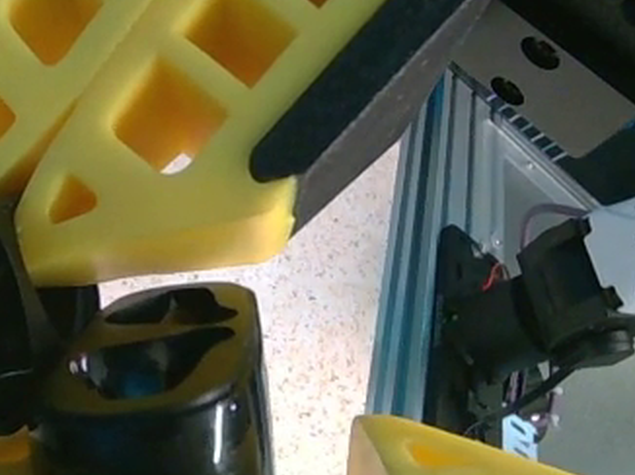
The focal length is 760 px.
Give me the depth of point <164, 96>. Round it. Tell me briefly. Roughly 3 inches.
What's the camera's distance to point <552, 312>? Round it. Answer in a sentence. The depth is 20 inches.
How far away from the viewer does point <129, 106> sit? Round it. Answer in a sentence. That's 3 inches.
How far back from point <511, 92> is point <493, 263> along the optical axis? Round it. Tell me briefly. Estimated 21 inches.
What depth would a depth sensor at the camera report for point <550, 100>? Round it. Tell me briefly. Maybe 5 inches.
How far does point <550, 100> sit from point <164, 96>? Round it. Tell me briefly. approx 3 inches
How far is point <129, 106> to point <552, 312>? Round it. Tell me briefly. Approximately 19 inches.
